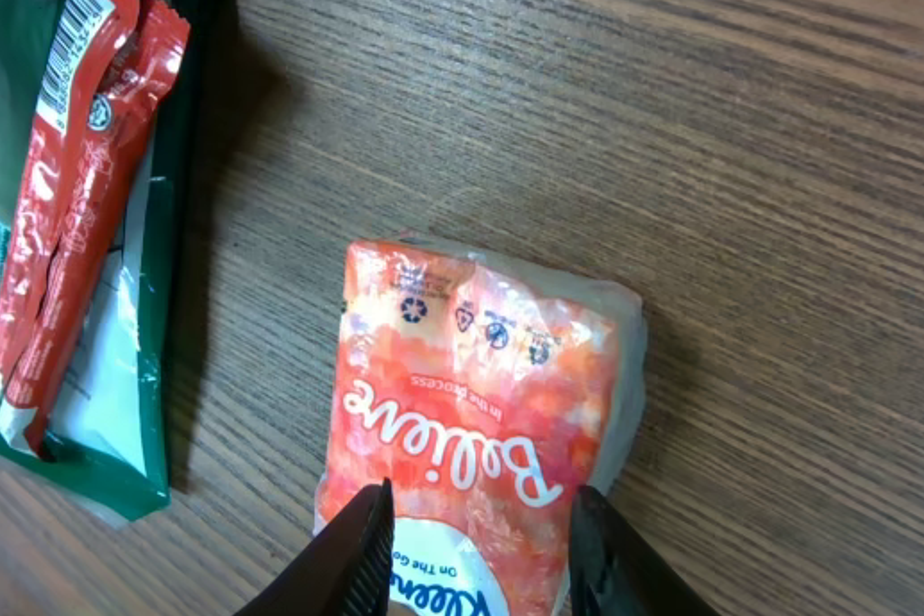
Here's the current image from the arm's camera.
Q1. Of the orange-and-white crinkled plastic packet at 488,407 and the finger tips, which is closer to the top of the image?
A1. the orange-and-white crinkled plastic packet at 488,407

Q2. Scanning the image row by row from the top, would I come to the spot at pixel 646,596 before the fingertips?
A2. no

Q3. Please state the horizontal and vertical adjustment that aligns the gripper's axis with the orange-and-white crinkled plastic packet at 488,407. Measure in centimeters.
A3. 0.2 centimetres right and 1.3 centimetres up

